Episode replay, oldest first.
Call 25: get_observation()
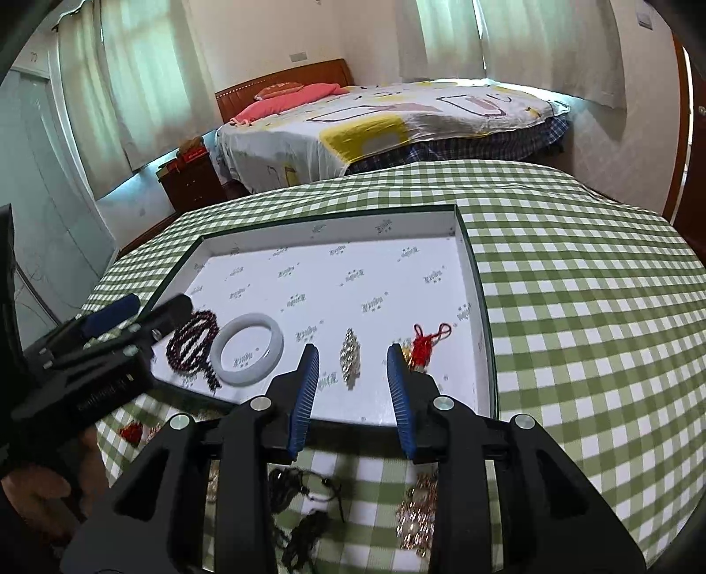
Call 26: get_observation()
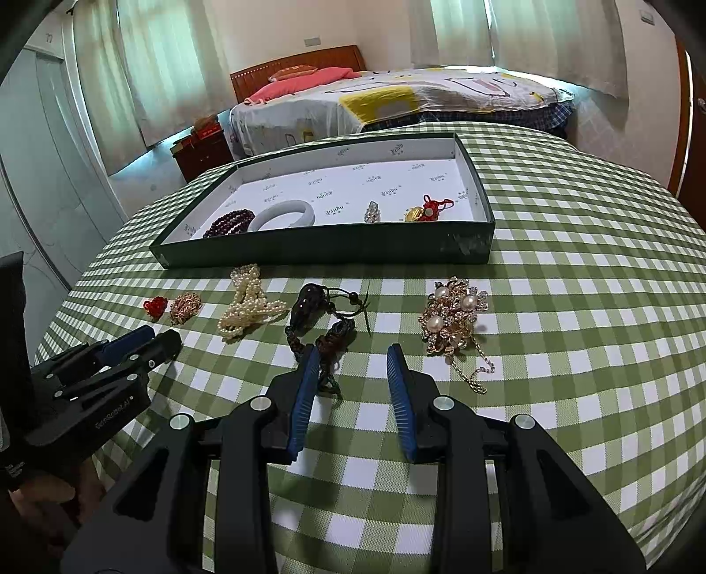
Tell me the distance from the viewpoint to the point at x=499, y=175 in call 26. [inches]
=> I'd say 10.4 inches.
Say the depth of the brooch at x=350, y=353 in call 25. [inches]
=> 7.6 inches.
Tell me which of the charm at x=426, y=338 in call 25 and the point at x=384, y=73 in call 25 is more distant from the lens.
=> The point at x=384, y=73 in call 25 is further.
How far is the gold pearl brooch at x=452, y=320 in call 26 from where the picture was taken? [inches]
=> Roughly 5.4 inches.
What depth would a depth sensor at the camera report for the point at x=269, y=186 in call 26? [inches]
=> Approximately 13.9 inches.
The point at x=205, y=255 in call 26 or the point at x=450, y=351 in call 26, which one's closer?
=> The point at x=450, y=351 in call 26 is closer to the camera.
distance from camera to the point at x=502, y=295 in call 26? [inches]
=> About 6.1 inches from the camera.
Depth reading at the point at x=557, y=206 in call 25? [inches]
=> 10.9 inches from the camera.
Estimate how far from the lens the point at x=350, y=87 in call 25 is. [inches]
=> 81.0 inches or so.
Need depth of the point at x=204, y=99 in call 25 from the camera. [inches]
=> It's roughly 64.8 inches from the lens.
